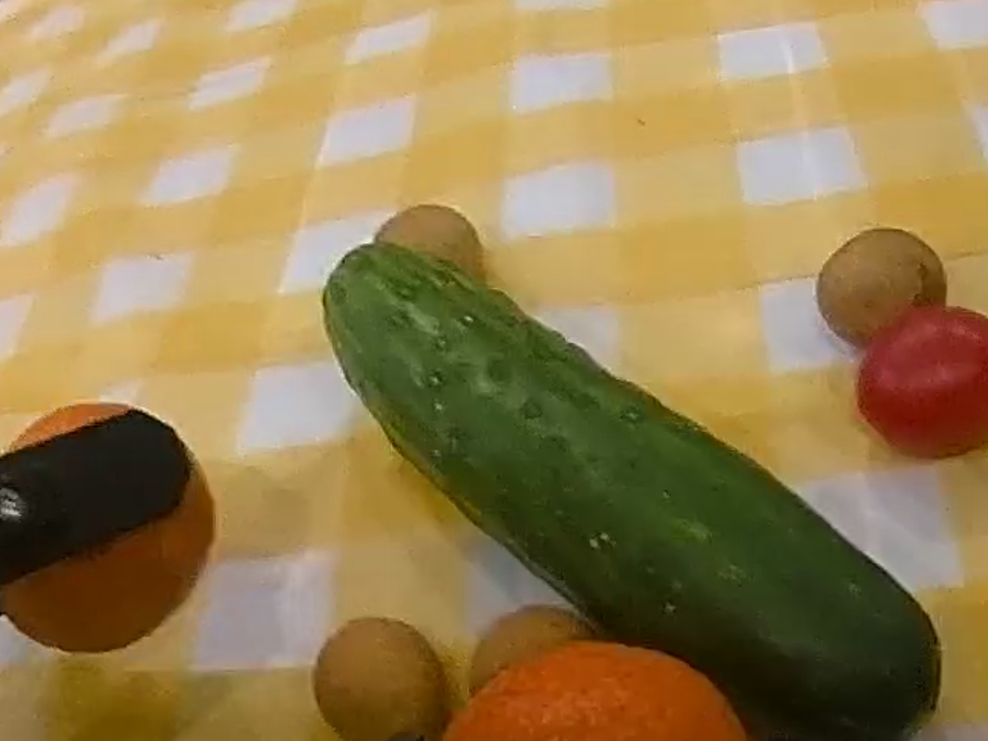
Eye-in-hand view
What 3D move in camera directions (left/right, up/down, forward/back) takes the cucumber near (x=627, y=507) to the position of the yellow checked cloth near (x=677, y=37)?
right by 0.019 meters, up by 0.137 meters and forward by 0.143 meters

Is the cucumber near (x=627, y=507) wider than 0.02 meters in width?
yes

